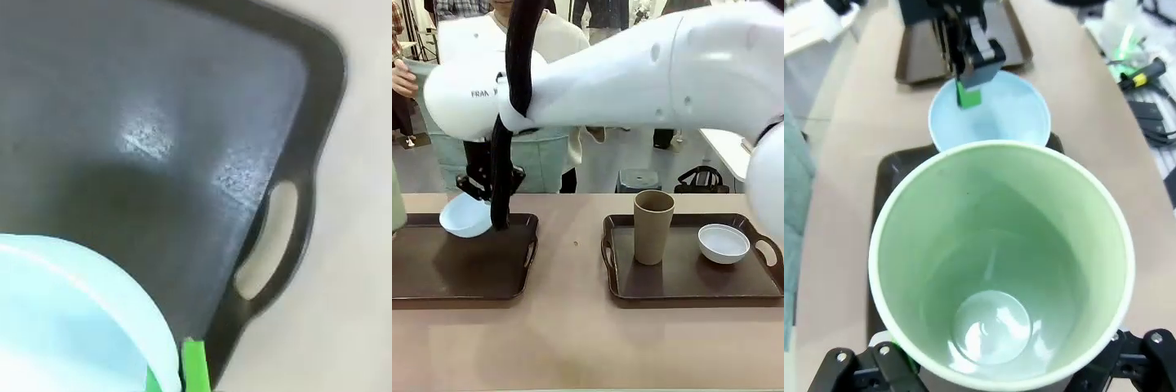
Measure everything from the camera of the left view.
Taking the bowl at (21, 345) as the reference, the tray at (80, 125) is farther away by one hundred thirty-nine millimetres.
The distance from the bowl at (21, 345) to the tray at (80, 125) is one hundred seventy-two millimetres.
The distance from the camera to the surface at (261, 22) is two hundred sixty-five millimetres.
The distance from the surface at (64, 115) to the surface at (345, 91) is one hundred ninety millimetres.
